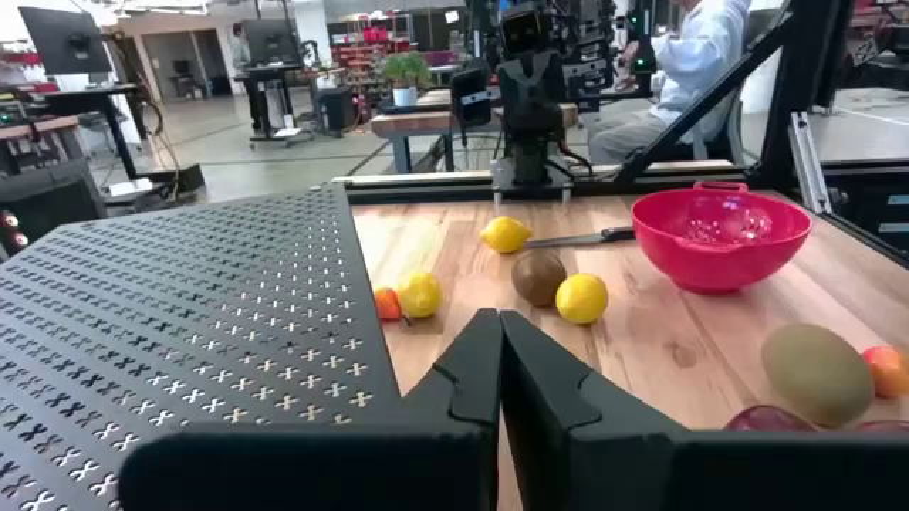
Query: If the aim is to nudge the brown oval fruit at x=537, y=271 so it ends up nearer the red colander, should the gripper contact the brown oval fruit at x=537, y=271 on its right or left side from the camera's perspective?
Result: left
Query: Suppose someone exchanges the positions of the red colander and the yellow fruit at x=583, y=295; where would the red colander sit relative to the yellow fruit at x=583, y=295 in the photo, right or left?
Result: left
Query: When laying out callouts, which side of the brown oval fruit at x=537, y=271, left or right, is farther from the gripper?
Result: right
